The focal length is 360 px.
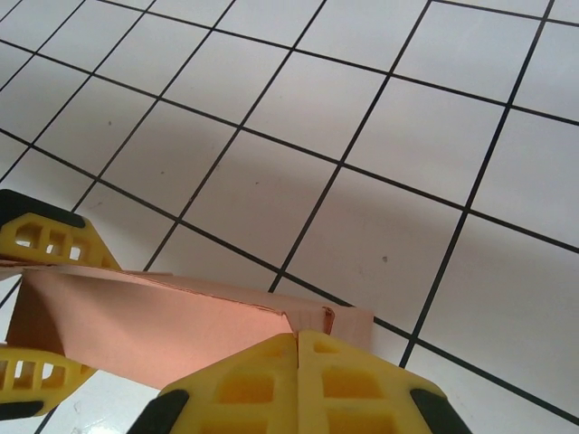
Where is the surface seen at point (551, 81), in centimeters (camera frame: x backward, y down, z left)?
(-28.4, -11.2, -21.1)

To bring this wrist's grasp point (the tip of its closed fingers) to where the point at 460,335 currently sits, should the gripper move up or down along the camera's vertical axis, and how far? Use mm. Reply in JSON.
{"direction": "down", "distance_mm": 39}

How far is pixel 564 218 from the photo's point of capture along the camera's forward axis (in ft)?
0.794

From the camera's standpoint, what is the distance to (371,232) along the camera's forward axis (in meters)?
0.263

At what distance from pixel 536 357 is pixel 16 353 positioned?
270mm

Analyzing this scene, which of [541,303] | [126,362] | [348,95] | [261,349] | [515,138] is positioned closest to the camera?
[261,349]

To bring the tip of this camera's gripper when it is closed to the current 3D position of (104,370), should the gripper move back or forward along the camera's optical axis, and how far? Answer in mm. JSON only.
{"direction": "forward", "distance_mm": 56}

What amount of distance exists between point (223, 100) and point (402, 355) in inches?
10.47

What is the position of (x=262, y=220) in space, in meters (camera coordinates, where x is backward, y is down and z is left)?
(-0.282, 0.000, 0.021)

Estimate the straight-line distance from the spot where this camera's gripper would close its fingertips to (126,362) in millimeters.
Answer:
86

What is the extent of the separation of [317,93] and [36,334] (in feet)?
0.890

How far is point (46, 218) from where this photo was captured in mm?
158

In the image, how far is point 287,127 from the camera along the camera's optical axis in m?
0.313

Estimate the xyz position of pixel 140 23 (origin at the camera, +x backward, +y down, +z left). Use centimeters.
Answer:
(-40.8, -22.7, 17.1)

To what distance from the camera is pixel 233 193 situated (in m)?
0.296

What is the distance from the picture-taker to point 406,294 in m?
0.241

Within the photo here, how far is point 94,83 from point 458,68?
364 millimetres

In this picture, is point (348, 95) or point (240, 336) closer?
point (240, 336)

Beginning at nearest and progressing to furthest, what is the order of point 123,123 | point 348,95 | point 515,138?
point 515,138 → point 348,95 → point 123,123

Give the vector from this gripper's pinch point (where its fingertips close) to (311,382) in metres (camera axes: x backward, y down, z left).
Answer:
(0.027, -0.005, -0.002)

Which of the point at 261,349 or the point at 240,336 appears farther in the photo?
the point at 240,336

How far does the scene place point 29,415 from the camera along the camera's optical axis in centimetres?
14.5

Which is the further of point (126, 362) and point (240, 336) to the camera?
point (126, 362)

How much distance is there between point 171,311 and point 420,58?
30.3 cm

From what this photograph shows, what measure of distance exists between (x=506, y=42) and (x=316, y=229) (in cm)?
23.5

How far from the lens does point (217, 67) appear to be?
0.358 m

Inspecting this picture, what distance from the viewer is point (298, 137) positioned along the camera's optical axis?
0.307m
